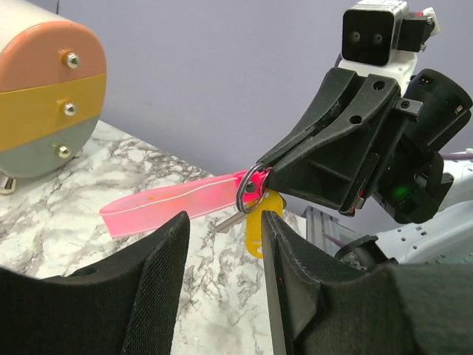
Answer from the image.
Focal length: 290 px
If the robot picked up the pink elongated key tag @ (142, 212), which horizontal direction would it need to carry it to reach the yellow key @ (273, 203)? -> Right.
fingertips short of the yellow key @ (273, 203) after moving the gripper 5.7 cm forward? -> No.
